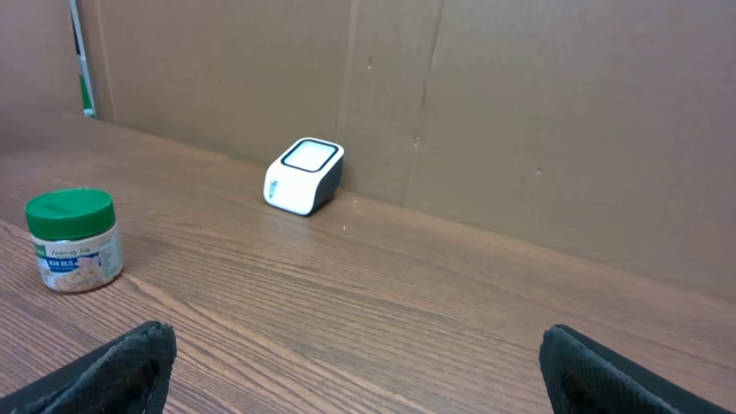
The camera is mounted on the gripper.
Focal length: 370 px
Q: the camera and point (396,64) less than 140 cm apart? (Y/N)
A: Y
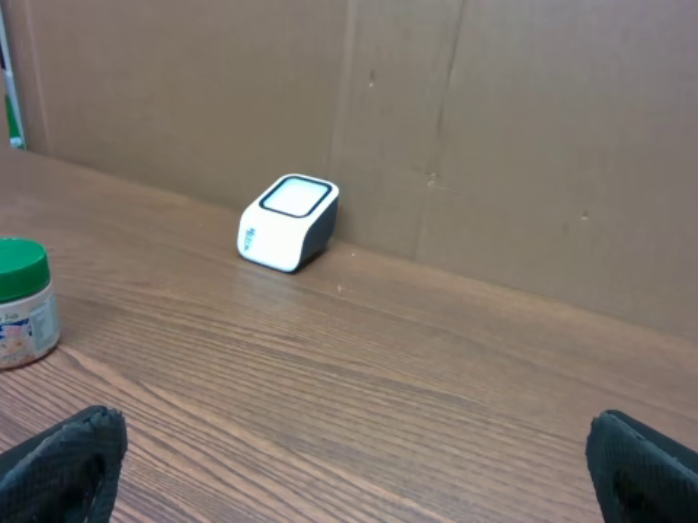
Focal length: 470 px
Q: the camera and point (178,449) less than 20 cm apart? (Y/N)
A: N
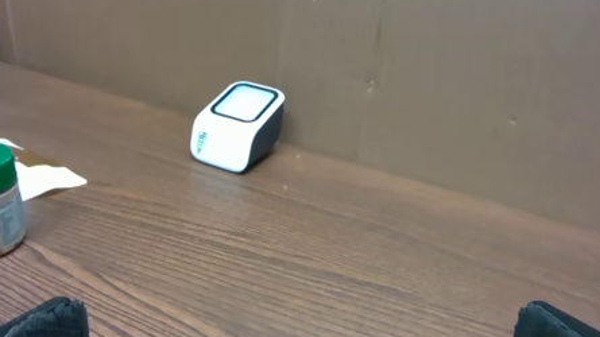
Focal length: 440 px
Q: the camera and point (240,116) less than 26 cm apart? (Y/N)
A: N
